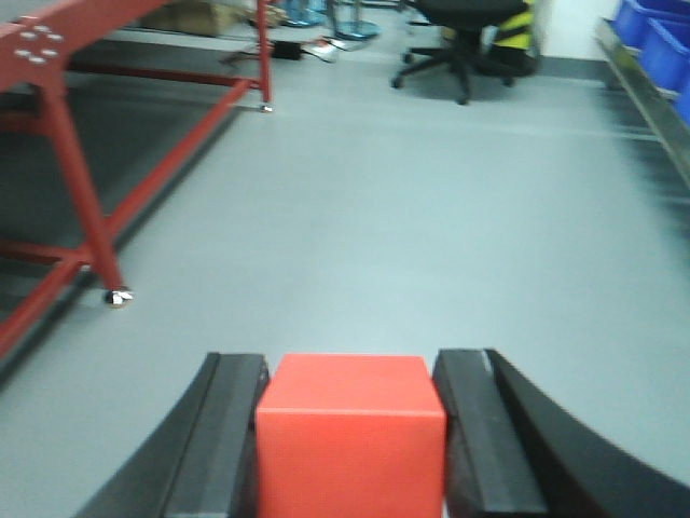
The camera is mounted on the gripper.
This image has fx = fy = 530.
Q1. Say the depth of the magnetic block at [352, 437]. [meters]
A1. around 0.10 m

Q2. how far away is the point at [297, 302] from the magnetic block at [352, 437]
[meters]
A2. around 1.46 m

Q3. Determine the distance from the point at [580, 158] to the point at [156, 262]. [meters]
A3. around 1.72 m

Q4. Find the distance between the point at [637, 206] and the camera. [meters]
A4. around 1.94 m

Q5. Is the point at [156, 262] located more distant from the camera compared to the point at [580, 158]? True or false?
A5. false

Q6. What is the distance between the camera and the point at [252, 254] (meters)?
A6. around 1.72 m

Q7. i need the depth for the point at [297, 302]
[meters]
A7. around 1.54 m

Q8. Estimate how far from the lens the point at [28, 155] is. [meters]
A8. around 2.25 m

